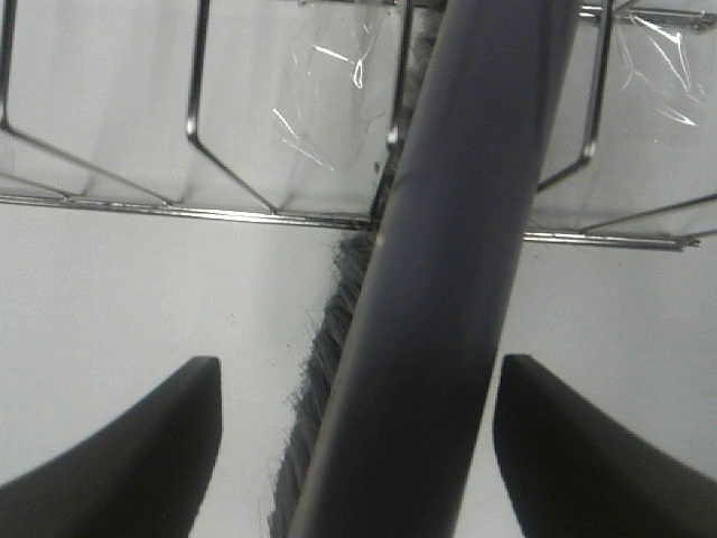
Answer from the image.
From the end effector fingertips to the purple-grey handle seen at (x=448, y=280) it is 3.3 centimetres.
